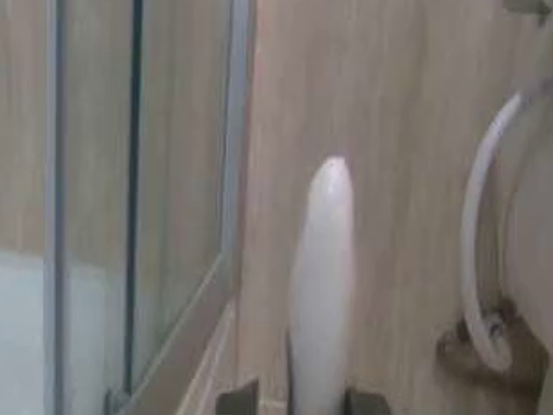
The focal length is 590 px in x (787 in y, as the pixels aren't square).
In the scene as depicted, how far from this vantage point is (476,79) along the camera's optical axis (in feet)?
2.652

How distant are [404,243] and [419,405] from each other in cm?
18.8

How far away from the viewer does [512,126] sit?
2.044 ft

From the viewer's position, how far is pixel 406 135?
82.6 cm

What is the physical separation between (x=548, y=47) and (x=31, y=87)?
71.2cm

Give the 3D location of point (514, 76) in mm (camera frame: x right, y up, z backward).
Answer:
(324, 134, -801)

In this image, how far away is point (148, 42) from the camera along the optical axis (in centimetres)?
49.5

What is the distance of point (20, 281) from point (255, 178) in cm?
38.2

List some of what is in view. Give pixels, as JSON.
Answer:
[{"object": "toilet brush", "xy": [320, 311]}]

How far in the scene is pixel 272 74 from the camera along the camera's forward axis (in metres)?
0.842

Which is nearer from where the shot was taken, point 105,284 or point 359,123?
point 105,284

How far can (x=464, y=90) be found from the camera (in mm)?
811

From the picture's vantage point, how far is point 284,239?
33.74 inches

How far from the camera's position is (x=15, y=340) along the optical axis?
80.3cm

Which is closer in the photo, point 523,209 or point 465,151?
point 523,209

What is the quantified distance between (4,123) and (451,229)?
68.2cm

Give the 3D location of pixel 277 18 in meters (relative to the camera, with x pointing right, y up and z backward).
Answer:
(-0.001, 0.199, -0.834)

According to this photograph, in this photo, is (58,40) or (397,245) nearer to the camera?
(58,40)
